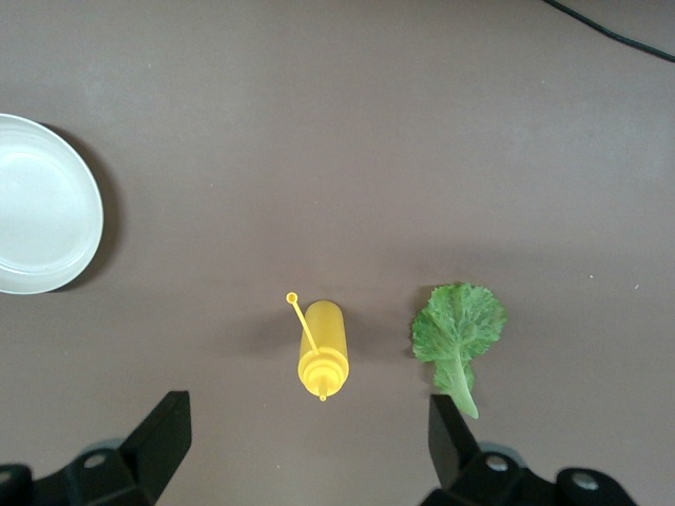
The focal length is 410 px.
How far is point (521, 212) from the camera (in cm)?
49.6
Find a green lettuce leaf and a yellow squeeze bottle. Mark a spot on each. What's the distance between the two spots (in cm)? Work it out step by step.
Green lettuce leaf: pixel (462, 318), depth: about 50.3 cm
Yellow squeeze bottle: pixel (324, 361), depth: about 36.8 cm
Offset in the image plane: about 16.6 cm
Depth offset = 50.3 - 36.8 = 13.5 cm
Distance = sqrt(offset in the image plane^2 + depth offset^2) = sqrt(16.6^2 + 13.5^2) = 21.4 cm
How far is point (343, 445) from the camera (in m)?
0.558
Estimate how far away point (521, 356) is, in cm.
53.9
